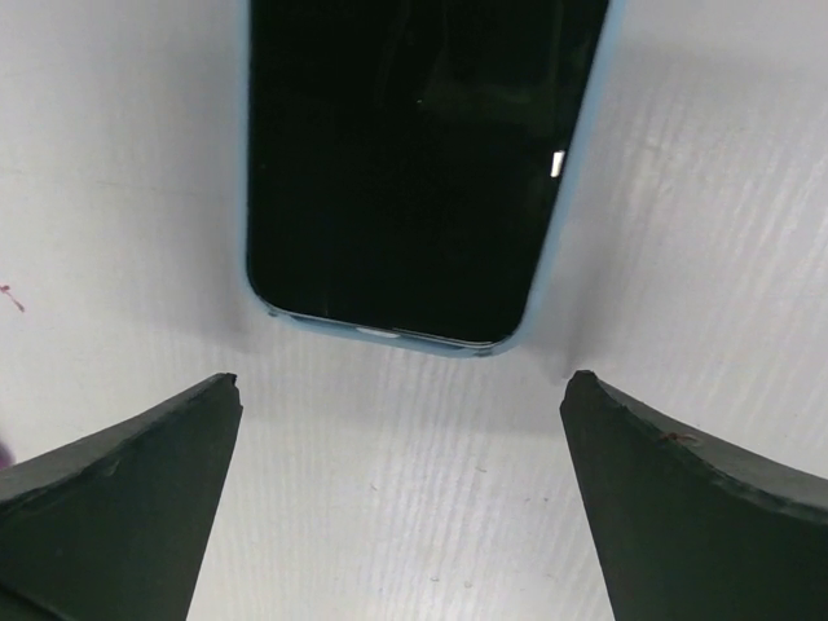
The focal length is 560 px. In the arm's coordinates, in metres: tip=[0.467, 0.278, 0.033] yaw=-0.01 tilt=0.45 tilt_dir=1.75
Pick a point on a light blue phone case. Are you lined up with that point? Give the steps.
Light blue phone case: pixel (316, 324)
Spot straight below the gripper: (405, 361)
Gap right in the picture ≈ -0.023 m
Gap up in the picture ≈ 0.016 m
Picture right, in the arm's axes = (cos(yaw), sin(yaw)) = (cos(-0.01), sin(-0.01)) = (1.000, -0.010)
Picture up, in the arm's axes = (-sin(yaw), cos(yaw)) = (0.010, 1.000)
Move = gap right * picture right + gap up * picture up = -0.023 * (1.000, -0.010) + 0.016 * (0.010, 1.000) = (-0.023, 0.016) m
New position = tip + move = (0.467, 0.278) + (-0.023, 0.016) = (0.444, 0.294) m
Distance to move = sqrt((-0.023)^2 + 0.016^2) = 0.028 m
Lined up (within 0.02 m)? 0.028 >= 0.02, so no
